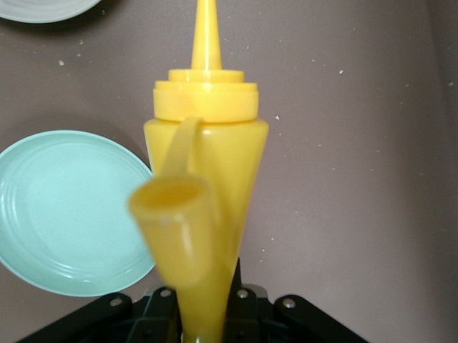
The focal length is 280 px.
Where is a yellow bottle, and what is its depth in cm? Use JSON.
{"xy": [225, 146], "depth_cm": 10.0}
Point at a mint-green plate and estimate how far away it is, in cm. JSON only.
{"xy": [70, 239], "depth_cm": 33.2}
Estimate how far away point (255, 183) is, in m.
0.341
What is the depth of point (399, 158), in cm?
35.1
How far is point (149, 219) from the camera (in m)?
0.086
